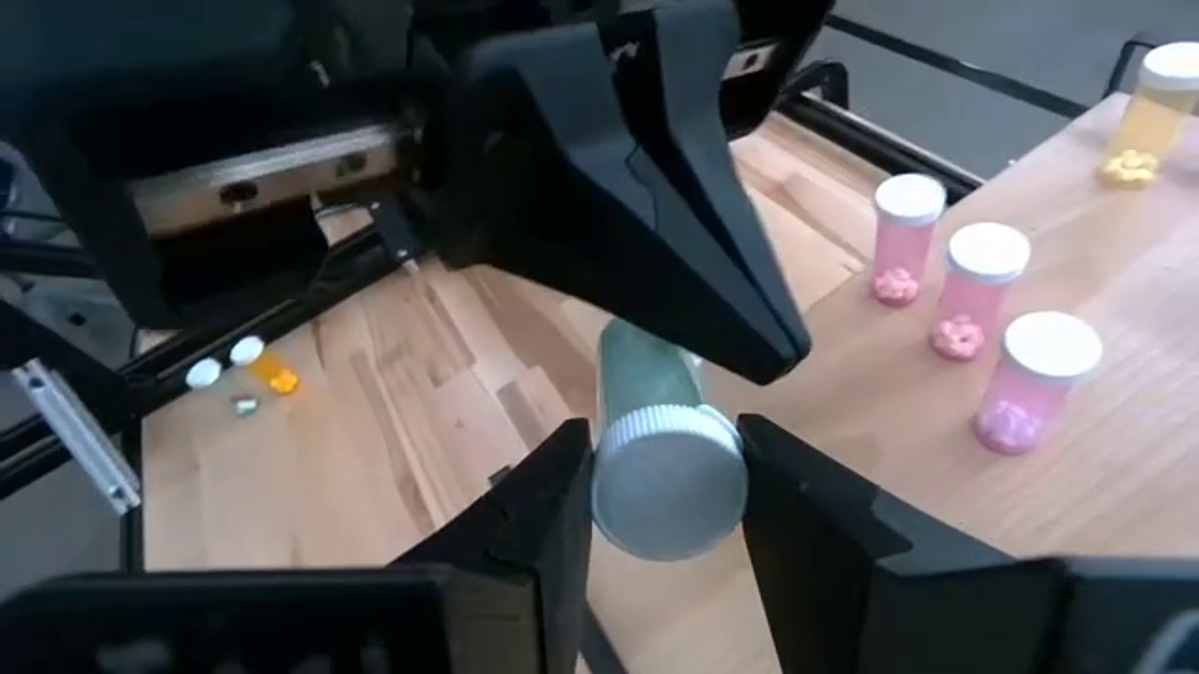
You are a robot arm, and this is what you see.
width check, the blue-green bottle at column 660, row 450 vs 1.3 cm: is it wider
Yep

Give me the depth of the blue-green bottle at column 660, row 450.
Estimated at 9.3 cm.

